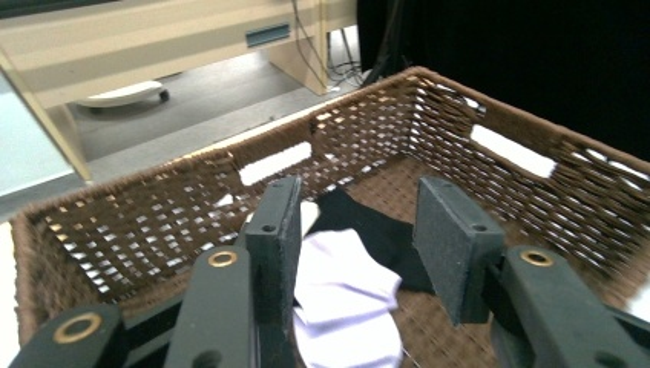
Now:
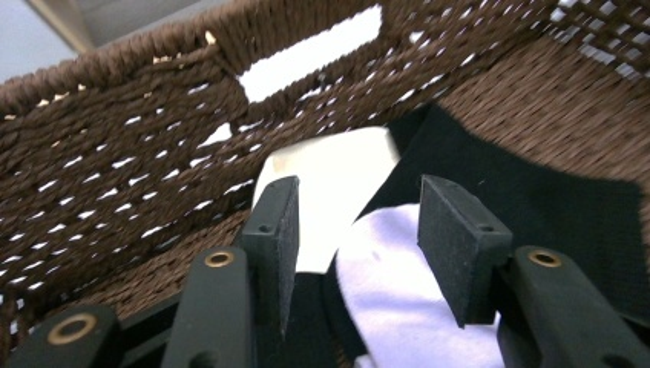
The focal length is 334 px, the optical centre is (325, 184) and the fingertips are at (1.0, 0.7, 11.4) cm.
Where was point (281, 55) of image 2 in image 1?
[260, 163]
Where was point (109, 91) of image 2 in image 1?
[185, 174]
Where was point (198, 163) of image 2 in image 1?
[213, 215]
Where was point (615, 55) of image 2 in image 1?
[440, 168]
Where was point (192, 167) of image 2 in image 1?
[210, 217]
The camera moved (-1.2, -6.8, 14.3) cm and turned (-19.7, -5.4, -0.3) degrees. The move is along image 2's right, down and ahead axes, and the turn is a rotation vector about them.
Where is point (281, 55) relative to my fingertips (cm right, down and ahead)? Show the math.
Match in image 1: (260, 163)
Lens distortion: small, but there's too little parallax to triangulate reliably
Depth by eye ≈ 14.9 cm
Right of the camera = (x - centre x) * depth / focal length = (281 - 325) * 14.9 / 334 = -2.0 cm
Down from the camera = (y - centre y) * depth / focal length = (55 - 184) * 14.9 / 334 = -5.8 cm
From the fingertips = (right, down, depth) - fingertips = (-2.0, -5.8, 14.9) - (1.0, 0.7, 11.4) = (-3.0, -6.5, 3.5) cm
Between the fingers? no
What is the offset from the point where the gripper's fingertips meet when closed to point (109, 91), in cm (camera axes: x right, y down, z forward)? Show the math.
Match in image 1: (185, 174)
Lens distortion: small
With the camera's turn undone = (185, 174) rotated by (19.7, 5.4, 0.3) degrees = (213, 55)
Shift in x = 213 - 109 = 104 px
Pixels from centre = 213 - 325 = -112 px
Depth = (focal length * move right - pixels from centre * move ahead) / shift = (334 * (-1.2) - (-112) * 14.3) / 104 = (-400.8 - (-1601.6)) / 104 = 1200.8 / 104 = 11.5 cm
Right of the camera = (x - centre x) * depth / focal length = (109 - 325) * 11.5 / 334 = -7.4 cm
Down from the camera = (y - centre y) * depth / focal length = (91 - 184) * 11.5 / 334 = -3.2 cm
From the fingertips = (right, down, depth) - fingertips = (-7.4, -3.2, 11.5) - (1.0, 0.7, 11.4) = (-8.4, -3.9, 0.1) cm
Between the fingers? no
